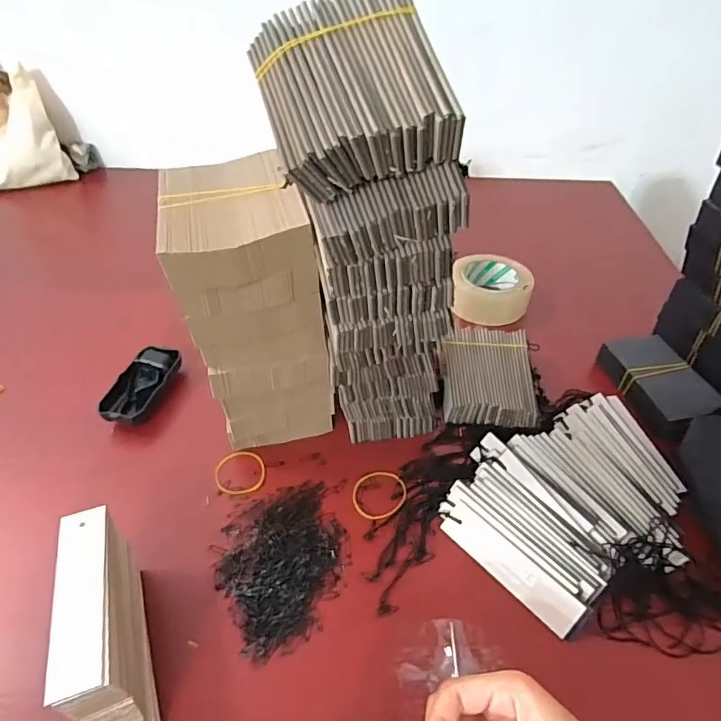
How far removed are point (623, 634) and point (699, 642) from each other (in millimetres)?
57

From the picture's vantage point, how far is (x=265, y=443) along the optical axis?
518 mm

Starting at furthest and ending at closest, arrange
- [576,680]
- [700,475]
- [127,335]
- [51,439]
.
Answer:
[127,335] → [51,439] → [700,475] → [576,680]

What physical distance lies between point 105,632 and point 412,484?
0.907 ft

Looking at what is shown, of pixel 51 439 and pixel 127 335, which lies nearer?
pixel 51 439

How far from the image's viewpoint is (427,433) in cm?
52.9

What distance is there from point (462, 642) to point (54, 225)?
109.4 centimetres

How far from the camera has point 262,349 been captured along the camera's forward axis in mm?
420

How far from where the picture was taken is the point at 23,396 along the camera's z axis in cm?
56.5

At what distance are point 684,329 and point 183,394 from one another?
603mm

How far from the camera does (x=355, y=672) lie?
373mm

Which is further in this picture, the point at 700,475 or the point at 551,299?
the point at 551,299

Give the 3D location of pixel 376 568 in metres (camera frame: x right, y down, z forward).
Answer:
(0.014, 0.179, 0.424)

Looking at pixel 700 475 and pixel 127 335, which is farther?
pixel 127 335

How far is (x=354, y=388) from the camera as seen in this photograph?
47.0 cm

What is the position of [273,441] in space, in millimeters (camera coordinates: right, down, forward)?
(-91, 85, 518)

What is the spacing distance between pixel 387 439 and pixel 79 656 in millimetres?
317

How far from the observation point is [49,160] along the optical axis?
956 millimetres

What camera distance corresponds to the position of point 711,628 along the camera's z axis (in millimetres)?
387

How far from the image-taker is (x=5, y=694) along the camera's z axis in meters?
0.368

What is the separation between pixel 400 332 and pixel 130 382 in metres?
0.345

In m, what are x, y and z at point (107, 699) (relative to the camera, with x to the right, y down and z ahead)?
(-0.154, 0.207, 0.300)

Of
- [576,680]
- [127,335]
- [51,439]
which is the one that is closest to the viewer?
[576,680]
